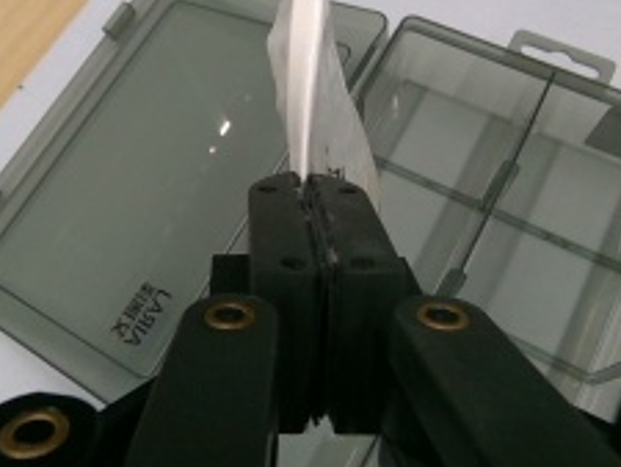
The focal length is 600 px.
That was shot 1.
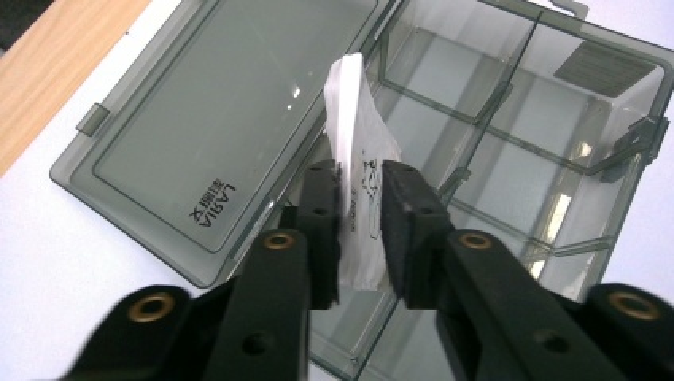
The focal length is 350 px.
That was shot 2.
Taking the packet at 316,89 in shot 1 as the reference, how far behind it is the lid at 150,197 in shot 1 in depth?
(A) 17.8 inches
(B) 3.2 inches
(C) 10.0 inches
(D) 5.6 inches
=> (D) 5.6 inches
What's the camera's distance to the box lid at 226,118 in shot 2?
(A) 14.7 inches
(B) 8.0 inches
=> (B) 8.0 inches
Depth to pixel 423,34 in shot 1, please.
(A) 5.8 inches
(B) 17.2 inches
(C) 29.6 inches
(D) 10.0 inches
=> (D) 10.0 inches
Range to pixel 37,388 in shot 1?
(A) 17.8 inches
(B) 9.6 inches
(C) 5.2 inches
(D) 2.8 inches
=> (B) 9.6 inches
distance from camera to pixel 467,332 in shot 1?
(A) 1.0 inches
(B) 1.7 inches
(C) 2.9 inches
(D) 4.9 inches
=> (C) 2.9 inches
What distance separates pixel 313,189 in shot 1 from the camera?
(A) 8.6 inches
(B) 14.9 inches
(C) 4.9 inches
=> (C) 4.9 inches
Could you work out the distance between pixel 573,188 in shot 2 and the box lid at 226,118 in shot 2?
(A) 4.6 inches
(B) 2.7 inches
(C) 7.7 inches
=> (C) 7.7 inches
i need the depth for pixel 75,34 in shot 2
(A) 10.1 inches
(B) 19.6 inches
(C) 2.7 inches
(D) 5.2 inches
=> (A) 10.1 inches
